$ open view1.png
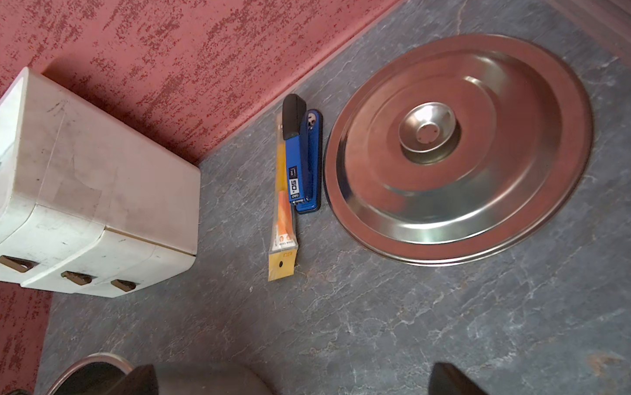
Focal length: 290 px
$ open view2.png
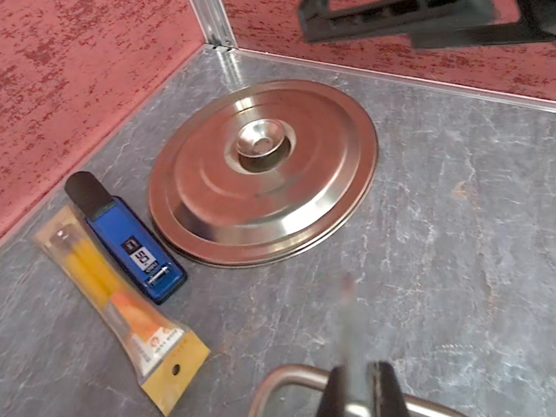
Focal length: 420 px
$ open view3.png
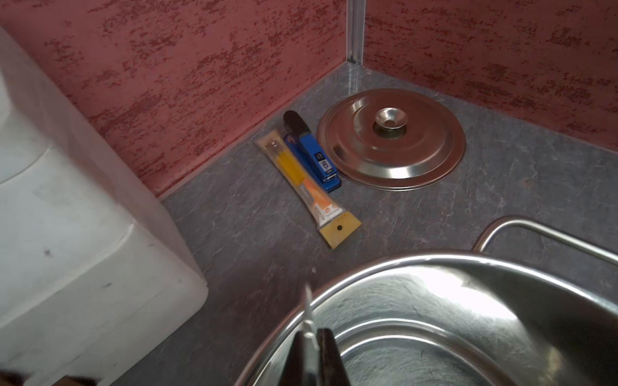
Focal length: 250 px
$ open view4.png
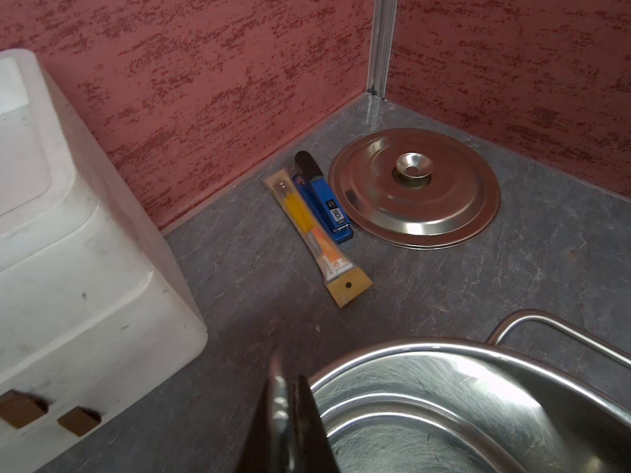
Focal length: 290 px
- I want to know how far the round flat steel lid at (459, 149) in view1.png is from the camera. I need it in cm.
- Approximately 31.9 centimetres.
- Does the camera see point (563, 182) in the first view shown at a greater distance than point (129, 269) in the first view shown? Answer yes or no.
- No.
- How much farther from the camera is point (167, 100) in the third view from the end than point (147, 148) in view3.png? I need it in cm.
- 20.0 centimetres.
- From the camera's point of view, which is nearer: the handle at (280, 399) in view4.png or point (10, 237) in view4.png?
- The handle at (280, 399) in view4.png.
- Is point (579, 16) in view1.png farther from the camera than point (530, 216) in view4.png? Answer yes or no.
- No.
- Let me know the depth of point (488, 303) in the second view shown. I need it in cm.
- Approximately 33.8 centimetres.
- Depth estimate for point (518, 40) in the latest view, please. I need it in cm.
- Approximately 50.0 centimetres.
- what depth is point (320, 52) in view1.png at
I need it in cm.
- Approximately 50.8 centimetres.
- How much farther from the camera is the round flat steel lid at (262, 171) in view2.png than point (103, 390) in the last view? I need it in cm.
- 19.9 centimetres.
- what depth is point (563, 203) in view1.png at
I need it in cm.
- Approximately 27.2 centimetres.
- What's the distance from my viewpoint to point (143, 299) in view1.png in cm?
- Approximately 51.1 centimetres.
